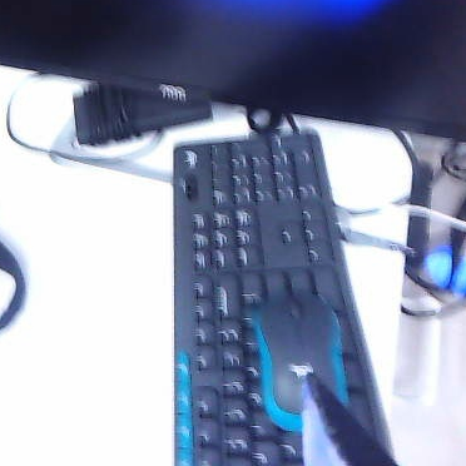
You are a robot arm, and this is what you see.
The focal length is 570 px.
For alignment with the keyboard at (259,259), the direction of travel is right.
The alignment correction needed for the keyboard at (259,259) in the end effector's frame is 7.0 cm to the right and 23.6 cm down.
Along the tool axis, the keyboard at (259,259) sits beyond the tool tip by 30.3 cm.
